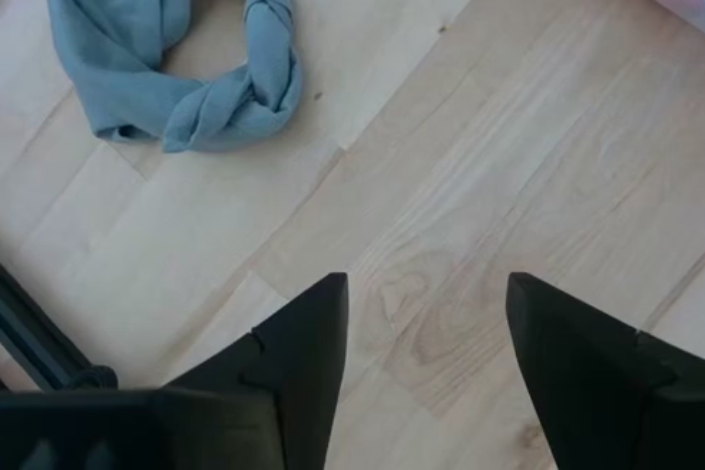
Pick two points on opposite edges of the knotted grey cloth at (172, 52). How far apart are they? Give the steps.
Physical size ≈ 12.6 cm
Endpoints: (65, 69), (290, 35)
Apparent size = sqrt((290 - 65)^2 + (69 - 35)^2) = 228 px
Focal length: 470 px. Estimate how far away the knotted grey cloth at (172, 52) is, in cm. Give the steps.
Depth = focal length * physical size / apparent size = 470 * 12.6 / 228 = 26.0 cm
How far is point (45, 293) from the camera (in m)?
0.31
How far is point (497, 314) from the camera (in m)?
0.26
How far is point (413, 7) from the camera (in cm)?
28.0
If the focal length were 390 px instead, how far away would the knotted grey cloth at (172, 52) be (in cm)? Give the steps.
Depth = focal length * physical size / apparent size = 390 * 12.6 / 228 = 21.6 cm
